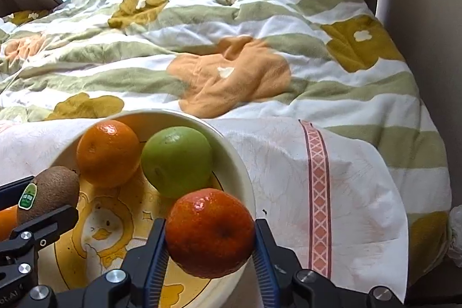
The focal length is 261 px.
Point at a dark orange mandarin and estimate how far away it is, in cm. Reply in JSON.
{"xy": [209, 232], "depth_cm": 9.6}
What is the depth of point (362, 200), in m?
0.177
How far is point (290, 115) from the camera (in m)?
0.462
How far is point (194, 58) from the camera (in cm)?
59.8
